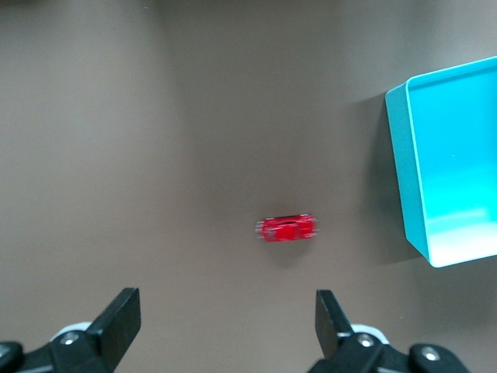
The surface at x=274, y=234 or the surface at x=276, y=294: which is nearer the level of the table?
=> The surface at x=276, y=294.
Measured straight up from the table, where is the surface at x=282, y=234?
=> 4.3 cm.
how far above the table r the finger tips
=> 42.6 cm.
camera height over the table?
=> 57.6 cm.
